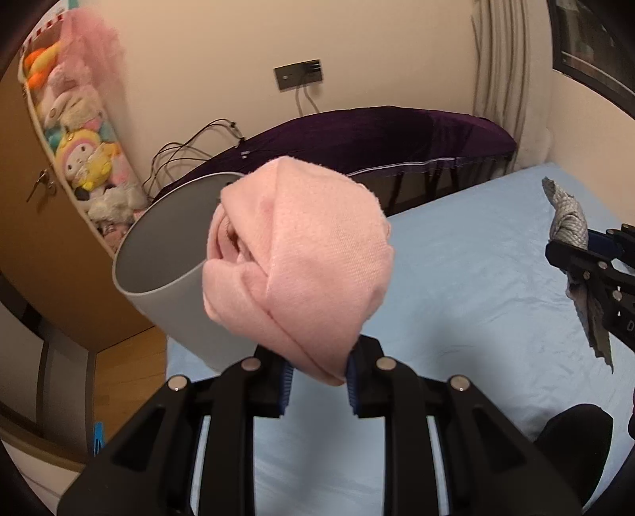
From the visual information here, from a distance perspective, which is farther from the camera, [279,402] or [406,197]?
[406,197]

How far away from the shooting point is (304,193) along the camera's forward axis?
0.284 feet

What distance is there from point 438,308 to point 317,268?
0.427 m

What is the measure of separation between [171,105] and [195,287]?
0.795 meters

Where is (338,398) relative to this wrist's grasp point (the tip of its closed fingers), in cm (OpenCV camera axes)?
(3.1, 19.7, 22.3)

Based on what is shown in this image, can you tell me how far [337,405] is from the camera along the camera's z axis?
347mm

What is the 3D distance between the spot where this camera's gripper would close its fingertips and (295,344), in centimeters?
4.7

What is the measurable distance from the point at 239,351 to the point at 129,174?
70.4 centimetres

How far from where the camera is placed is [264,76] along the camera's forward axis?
660mm

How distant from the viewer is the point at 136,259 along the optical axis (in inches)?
11.49

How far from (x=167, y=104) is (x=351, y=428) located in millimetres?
1027

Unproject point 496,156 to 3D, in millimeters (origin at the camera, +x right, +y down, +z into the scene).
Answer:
(790, -454, 801)

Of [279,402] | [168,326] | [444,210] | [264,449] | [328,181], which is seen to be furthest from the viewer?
[444,210]

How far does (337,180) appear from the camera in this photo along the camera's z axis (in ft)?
0.312

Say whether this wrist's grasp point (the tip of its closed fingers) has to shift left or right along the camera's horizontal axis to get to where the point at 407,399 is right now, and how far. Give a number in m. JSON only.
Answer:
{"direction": "right", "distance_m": 0.027}

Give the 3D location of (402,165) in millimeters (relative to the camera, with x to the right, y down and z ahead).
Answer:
(277, -309, 737)

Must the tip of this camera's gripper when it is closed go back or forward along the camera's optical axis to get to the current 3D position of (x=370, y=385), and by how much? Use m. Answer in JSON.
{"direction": "back", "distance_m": 0.058}

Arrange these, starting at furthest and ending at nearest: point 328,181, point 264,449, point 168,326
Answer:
point 264,449, point 168,326, point 328,181

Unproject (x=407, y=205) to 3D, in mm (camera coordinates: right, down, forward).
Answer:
(495, -299, 1287)

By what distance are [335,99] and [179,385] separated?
98.3 cm

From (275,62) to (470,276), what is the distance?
88.3 cm

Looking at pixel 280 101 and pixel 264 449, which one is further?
pixel 280 101

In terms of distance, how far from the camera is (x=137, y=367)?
0.954 meters

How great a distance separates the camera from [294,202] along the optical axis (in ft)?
0.275

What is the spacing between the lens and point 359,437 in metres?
0.304

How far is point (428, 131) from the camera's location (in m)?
0.692

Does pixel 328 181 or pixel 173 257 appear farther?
pixel 173 257
